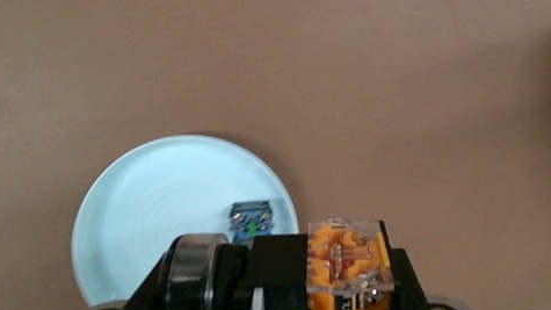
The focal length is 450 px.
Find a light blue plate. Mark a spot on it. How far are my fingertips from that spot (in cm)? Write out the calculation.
Where the fingertips would meet: pixel (286, 268), depth ≈ 16.4 cm
Light blue plate: pixel (175, 186), depth ≈ 38.9 cm
Ahead = object depth - fingertip depth = 38.9 - 16.4 = 22.5 cm
Right of the fingertips ≈ -11.0 cm
Down from the fingertips ≈ 1.4 cm
Distance = √(ahead² + right² + down²) = √(22.5² + (-11.0)² + 1.4²) = 25.1 cm
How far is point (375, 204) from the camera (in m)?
0.412
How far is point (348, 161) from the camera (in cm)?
40.7
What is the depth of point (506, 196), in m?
0.426
